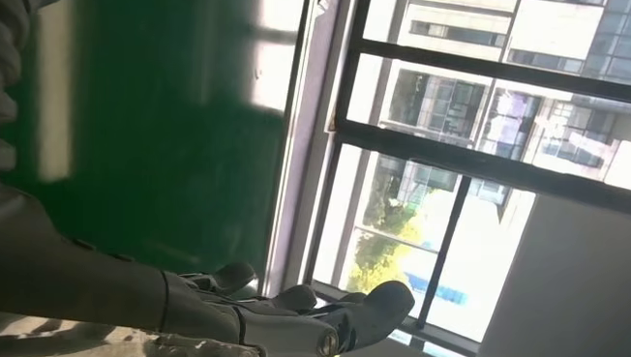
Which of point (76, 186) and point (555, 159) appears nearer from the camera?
point (76, 186)

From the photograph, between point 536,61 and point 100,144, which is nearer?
point 100,144

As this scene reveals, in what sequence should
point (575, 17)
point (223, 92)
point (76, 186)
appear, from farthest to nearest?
point (575, 17) → point (223, 92) → point (76, 186)

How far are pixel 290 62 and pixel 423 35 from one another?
7.101 ft

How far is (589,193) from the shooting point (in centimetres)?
241.7

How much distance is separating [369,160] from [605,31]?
1522mm

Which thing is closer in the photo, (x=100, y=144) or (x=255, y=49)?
(x=100, y=144)

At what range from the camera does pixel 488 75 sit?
8.491 feet

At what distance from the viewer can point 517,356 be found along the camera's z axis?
257.6 centimetres

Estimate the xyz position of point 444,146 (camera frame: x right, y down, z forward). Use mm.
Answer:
(823, -203, 2705)

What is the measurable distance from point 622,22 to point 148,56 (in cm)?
270.9

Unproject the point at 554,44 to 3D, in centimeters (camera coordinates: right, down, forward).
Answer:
(136.6, -77.1, 244.8)

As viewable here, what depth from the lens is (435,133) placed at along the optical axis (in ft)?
9.006

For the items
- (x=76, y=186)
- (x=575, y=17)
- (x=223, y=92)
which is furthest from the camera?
(x=575, y=17)

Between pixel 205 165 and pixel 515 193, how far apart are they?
2471mm

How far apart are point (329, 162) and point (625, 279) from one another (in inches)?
74.14

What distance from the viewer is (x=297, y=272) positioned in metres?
2.931

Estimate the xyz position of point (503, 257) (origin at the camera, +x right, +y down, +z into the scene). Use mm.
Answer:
(1214, 515, 2718)

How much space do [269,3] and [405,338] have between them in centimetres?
271.8

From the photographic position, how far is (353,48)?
9.249 feet

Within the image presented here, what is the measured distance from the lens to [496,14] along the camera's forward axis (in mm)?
2540

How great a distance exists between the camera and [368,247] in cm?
308.2

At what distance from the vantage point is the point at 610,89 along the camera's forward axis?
2367 millimetres
